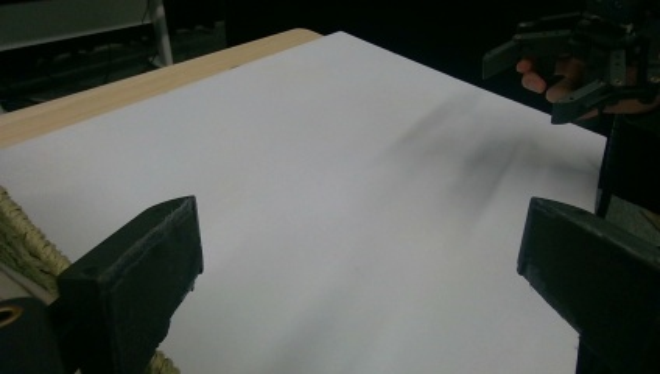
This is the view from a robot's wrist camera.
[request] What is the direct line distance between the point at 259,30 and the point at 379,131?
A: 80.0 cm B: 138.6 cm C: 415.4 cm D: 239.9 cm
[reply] B
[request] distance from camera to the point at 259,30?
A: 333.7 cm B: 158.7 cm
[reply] B
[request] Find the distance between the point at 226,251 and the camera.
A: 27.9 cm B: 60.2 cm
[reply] A
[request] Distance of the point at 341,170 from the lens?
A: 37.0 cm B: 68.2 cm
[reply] A
